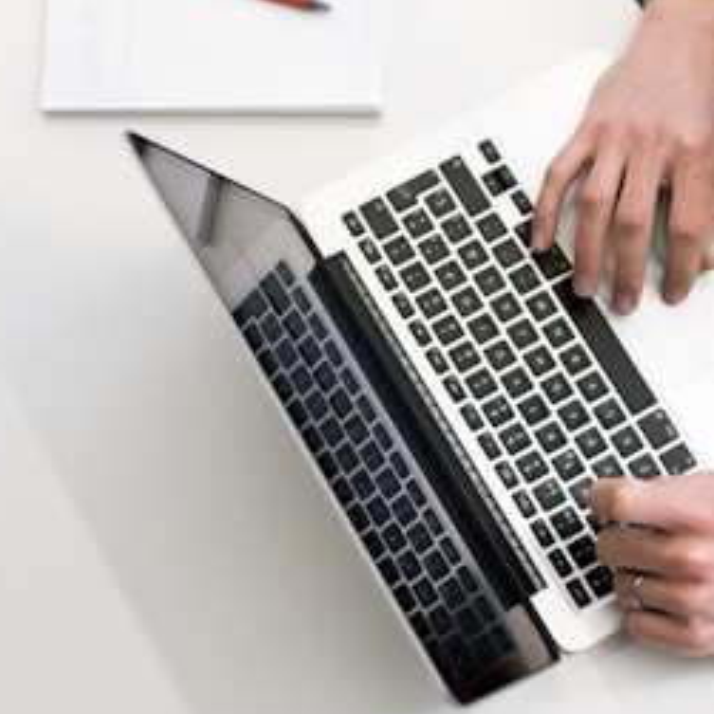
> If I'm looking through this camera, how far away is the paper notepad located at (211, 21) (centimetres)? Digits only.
133.2
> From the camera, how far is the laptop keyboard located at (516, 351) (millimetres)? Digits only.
1248
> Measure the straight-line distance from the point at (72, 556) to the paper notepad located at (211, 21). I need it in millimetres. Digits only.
347
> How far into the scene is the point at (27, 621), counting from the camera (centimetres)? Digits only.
127.1
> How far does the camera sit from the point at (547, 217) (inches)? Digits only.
49.2
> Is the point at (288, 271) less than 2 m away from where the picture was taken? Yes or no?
yes
